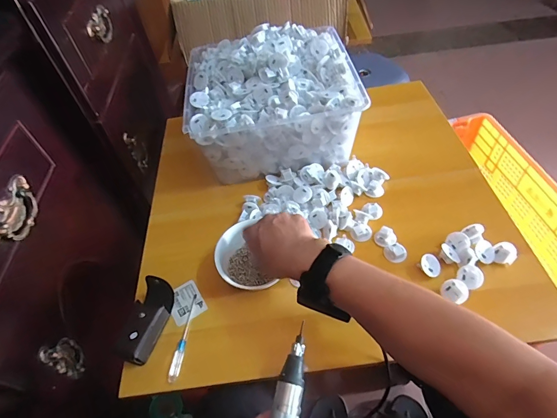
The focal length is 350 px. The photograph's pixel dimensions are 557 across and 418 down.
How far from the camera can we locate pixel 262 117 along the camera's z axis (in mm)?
573

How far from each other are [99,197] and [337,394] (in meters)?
0.694

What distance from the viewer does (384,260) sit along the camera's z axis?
1.764ft

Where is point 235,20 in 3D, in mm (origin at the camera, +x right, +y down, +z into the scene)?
(-98, -428, 803)

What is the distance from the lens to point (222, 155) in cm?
60.3

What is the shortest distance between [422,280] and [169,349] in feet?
1.231

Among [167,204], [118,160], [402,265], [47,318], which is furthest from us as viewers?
[167,204]

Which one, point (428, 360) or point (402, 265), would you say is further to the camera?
point (402, 265)

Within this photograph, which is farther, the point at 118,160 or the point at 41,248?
the point at 118,160

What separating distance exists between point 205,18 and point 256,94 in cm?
33.0

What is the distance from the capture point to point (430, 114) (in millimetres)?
724

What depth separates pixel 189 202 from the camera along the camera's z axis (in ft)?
2.157

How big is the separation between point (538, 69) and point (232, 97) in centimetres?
151.6

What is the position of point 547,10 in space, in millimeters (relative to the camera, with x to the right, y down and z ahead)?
(1310, -964, 1714)

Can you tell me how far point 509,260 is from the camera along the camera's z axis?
0.498 metres

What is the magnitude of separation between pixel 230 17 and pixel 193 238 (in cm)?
52.1

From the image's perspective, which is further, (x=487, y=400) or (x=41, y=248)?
(x=41, y=248)

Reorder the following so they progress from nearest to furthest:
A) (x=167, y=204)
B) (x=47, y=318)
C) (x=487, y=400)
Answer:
(x=487, y=400), (x=47, y=318), (x=167, y=204)

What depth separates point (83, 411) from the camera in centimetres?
52.5

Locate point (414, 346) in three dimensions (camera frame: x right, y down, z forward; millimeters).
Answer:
(122, 124, 318)

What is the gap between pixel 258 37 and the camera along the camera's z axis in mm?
632

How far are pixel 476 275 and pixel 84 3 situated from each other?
69.1 cm

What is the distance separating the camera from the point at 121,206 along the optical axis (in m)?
0.618
